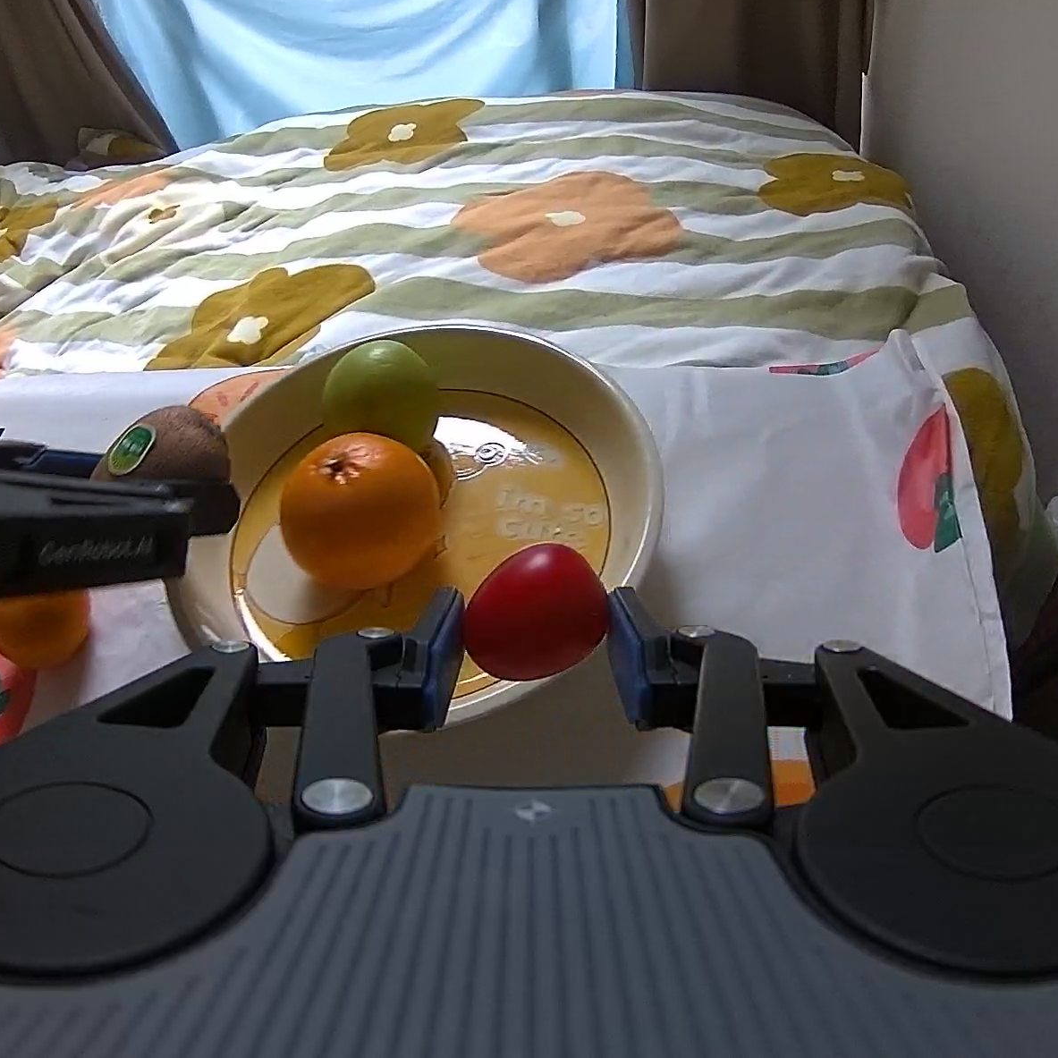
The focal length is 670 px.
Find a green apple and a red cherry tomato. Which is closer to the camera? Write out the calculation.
Green apple: at (379, 389), depth ≈ 26.7 cm
Red cherry tomato: at (538, 612), depth ≈ 12.5 cm
Compare the depths: 12.5 < 26.7
Closer to the camera: red cherry tomato
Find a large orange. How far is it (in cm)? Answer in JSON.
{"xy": [359, 506], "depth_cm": 22.3}
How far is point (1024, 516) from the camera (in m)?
0.467
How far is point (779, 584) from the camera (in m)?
0.242
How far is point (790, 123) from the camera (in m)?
1.028
